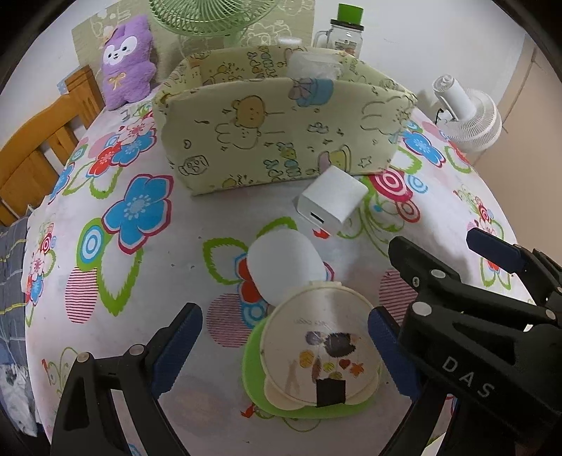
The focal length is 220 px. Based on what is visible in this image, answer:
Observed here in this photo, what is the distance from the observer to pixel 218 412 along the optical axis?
0.106 m

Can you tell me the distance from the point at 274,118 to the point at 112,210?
0.187 m

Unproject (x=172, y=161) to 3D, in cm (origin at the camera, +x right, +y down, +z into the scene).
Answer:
(-8.1, -6.1, 13.5)

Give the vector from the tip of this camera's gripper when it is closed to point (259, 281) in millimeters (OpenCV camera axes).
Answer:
(-15, -12, 2)

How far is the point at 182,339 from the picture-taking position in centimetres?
8.4

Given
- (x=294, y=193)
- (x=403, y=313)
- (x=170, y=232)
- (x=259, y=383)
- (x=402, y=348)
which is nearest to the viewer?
(x=402, y=348)

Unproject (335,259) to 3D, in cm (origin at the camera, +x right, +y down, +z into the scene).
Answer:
(4.0, 1.0, 16.1)

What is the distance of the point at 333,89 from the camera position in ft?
0.354

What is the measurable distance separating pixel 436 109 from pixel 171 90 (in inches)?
39.06

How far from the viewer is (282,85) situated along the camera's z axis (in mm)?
101

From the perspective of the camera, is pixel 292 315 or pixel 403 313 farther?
pixel 403 313

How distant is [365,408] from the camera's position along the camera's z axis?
110mm

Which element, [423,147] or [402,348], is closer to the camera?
[402,348]

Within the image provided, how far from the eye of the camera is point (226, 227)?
168 millimetres

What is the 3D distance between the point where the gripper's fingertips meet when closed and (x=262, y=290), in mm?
14

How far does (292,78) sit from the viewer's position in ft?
0.332

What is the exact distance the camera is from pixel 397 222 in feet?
0.590

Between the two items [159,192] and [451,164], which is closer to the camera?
[159,192]

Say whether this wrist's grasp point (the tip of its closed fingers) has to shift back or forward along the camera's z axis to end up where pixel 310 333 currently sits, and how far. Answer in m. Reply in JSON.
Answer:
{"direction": "back", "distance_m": 0.019}

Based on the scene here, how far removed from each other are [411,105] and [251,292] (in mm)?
192

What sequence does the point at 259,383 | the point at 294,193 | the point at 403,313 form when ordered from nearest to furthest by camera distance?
the point at 259,383 → the point at 403,313 → the point at 294,193

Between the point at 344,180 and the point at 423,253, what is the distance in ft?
0.313

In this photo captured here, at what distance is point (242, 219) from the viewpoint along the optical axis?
6.80 inches

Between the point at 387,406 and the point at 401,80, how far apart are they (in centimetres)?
84.7

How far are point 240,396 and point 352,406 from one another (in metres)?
0.073

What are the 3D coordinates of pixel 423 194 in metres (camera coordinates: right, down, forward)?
(0.157, -0.057, 0.201)

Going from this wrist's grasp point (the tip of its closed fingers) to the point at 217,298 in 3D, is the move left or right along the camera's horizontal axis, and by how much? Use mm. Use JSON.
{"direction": "left", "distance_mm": 46}
